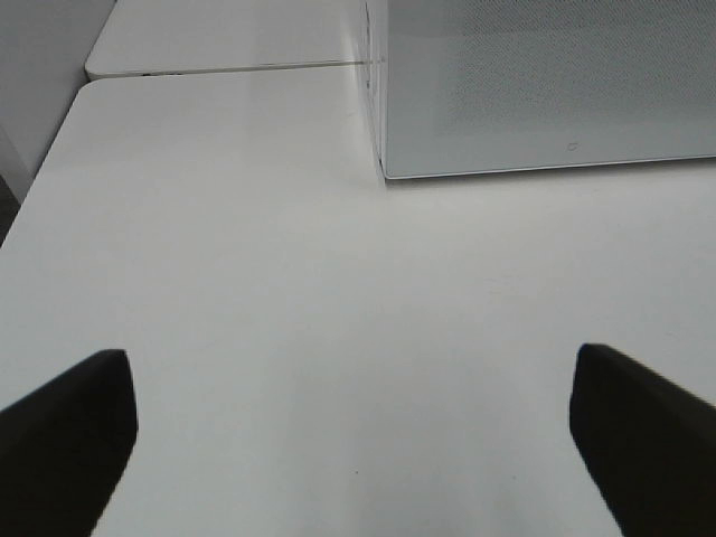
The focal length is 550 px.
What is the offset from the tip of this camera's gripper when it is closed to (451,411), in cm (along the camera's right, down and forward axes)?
(6.5, 8.2, 25.7)

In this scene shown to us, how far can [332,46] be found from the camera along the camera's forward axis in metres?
0.707

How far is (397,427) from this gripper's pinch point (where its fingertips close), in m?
0.267

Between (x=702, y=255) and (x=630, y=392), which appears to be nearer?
(x=630, y=392)

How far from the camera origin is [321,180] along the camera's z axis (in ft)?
1.767

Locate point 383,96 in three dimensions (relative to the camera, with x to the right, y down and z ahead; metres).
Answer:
(0.022, -0.122, 0.456)

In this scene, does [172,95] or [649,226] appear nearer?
[649,226]

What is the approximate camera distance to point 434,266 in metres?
0.458

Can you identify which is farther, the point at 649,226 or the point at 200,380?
the point at 649,226

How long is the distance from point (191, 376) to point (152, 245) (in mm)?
142

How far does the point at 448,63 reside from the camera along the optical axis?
425 millimetres

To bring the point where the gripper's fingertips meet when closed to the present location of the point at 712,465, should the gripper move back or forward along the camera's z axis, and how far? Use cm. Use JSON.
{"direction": "back", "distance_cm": 4.1}

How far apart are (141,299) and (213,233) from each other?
0.279ft

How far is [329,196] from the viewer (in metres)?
0.523

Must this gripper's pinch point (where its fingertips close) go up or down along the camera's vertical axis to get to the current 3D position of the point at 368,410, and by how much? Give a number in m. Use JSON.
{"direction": "down", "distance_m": 0.082}

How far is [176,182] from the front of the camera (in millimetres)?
543

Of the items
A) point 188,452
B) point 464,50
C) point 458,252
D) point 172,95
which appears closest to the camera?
point 188,452

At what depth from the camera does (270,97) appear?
0.634m

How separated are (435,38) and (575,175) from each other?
0.685ft

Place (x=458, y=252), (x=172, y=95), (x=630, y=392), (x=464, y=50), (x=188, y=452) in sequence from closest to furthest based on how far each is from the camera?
(x=630, y=392), (x=188, y=452), (x=464, y=50), (x=458, y=252), (x=172, y=95)

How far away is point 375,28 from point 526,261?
229 millimetres

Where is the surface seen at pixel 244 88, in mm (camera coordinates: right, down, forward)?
(-130, -182, 648)

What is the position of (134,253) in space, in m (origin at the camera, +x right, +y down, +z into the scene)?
(-0.192, 0.008, 0.482)

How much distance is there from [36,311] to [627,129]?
514mm

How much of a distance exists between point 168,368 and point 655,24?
43.8cm

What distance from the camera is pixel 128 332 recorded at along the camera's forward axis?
428mm

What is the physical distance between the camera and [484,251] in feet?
1.538
